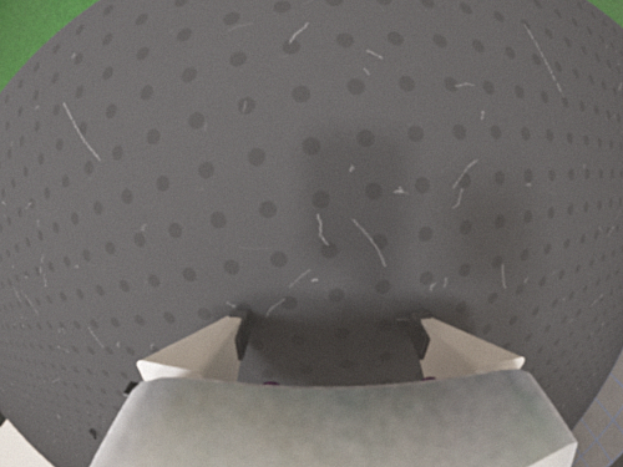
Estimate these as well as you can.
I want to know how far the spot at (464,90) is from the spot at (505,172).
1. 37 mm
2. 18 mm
1
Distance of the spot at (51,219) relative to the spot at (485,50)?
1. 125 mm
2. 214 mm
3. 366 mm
2
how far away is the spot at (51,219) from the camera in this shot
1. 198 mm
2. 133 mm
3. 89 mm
3
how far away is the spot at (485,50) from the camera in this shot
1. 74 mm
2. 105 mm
1
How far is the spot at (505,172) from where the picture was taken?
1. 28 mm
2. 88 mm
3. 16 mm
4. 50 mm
2
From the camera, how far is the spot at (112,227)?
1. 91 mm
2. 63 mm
1
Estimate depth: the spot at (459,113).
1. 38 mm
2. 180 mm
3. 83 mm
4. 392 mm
3
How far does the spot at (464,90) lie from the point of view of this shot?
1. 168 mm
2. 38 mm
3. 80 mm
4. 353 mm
3
